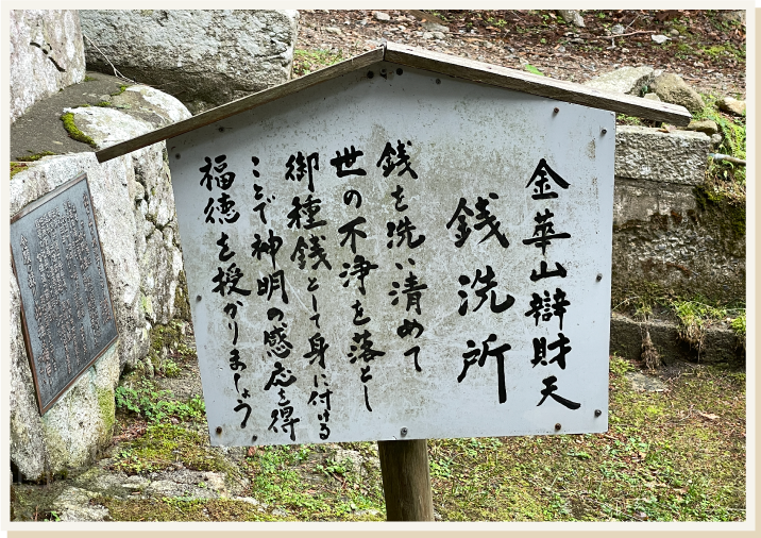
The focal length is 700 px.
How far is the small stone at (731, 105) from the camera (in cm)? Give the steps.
Edge pixels: (716, 101), (745, 110)
Actual size ~ 27.7 cm
Size in pixels = sqrt((745 - 716)**2 + (110 - 101)**2) = 30 px
Depth = focal length * actual size / size in pixels = 700 * 27.7 / 30 = 646.3 cm
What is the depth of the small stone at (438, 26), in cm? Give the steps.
Edge pixels: (423, 25), (449, 30)
Actual size ~ 28.3 cm
Size in pixels = sqrt((449 - 423)**2 + (30 - 25)**2) = 26 px
Depth = focal length * actual size / size in pixels = 700 * 28.3 / 26 = 761.9 cm
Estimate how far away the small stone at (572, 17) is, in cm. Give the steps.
Edge pixels: (556, 11), (584, 23)
Actual size ~ 33.7 cm
Size in pixels = sqrt((584 - 556)**2 + (23 - 11)**2) = 30 px
Depth = focal length * actual size / size in pixels = 700 * 33.7 / 30 = 786.3 cm
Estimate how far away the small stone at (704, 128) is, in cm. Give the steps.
Edge pixels: (688, 124), (718, 132)
Actual size ~ 25.3 cm
Size in pixels = sqrt((718 - 688)**2 + (132 - 124)**2) = 31 px
Depth = focal length * actual size / size in pixels = 700 * 25.3 / 31 = 571.3 cm
